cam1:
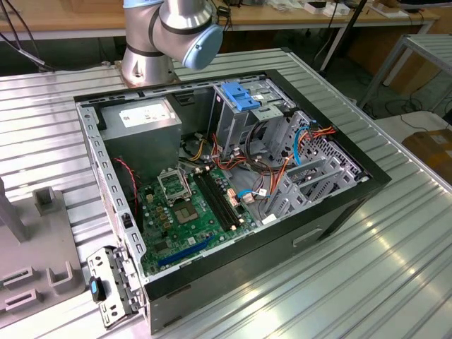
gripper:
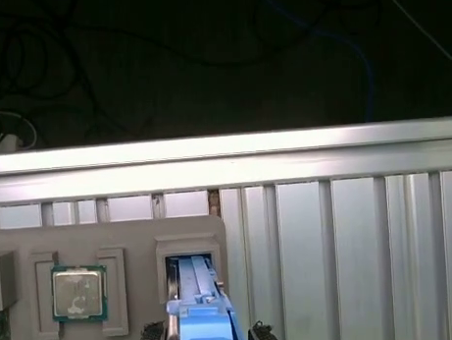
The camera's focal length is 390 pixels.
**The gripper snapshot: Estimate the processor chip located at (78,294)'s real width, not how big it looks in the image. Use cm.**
approximately 3.6 centimeters

